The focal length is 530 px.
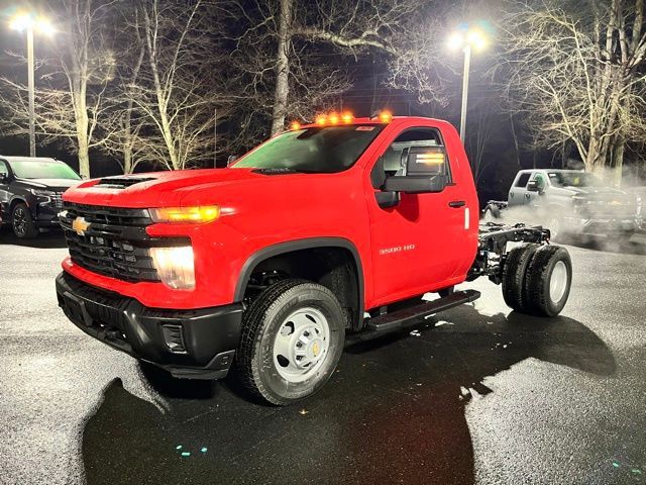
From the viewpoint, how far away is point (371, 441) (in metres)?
3.25

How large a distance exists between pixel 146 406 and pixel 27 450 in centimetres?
78

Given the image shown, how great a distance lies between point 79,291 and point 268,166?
6.19ft

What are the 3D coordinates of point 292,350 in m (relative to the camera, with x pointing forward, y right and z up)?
(3.62, -0.21, -0.73)

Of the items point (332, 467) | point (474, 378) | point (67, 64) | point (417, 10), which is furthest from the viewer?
point (67, 64)

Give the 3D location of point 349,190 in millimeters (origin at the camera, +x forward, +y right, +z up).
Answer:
(3854, 194, 376)

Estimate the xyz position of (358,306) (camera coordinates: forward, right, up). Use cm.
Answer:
(399, 27, -48)

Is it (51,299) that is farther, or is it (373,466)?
(51,299)

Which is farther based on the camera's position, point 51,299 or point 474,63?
point 474,63

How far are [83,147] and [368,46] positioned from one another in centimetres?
1250

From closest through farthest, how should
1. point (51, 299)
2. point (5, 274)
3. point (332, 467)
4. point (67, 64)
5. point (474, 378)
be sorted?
point (332, 467), point (474, 378), point (51, 299), point (5, 274), point (67, 64)

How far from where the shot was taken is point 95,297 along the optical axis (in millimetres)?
3584

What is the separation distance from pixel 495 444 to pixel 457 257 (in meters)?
2.03

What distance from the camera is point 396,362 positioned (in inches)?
181

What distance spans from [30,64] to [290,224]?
1848 cm

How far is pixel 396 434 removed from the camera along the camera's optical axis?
131 inches

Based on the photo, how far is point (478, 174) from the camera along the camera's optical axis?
54312 millimetres

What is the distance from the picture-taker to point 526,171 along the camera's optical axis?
1589 cm

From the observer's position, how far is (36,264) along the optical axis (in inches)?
357

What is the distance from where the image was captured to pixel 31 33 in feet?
57.8

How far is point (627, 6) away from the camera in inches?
805

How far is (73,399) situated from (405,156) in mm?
3394
